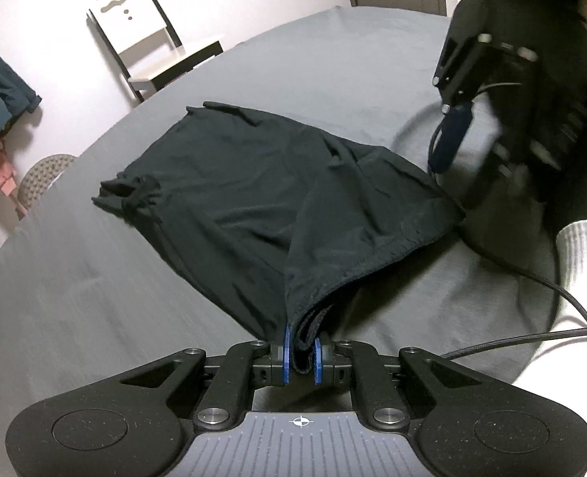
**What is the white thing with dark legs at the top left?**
It is a chair.

**Verify: the point at column 494, row 346 has smaller depth from the camera than the point at column 322, row 90.**
yes

**How far into the scene is the point at column 181, row 57, counting from the camera? I need it in centimetres. Round it.**
roughly 110 cm

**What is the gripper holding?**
The gripper is holding a piece of dark cloth.

**The grey table at column 81, row 300 — depth? I need it in centimetres. Round it.**
roughly 24 cm

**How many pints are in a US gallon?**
8 pints

**For this image, is the camera closer to the point at column 517, row 352 or not, when compared with the spot at column 237, row 204?**
yes

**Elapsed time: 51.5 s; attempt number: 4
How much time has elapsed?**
51.5 seconds have elapsed.

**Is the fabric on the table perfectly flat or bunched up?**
It is bunched up where it is pinched.

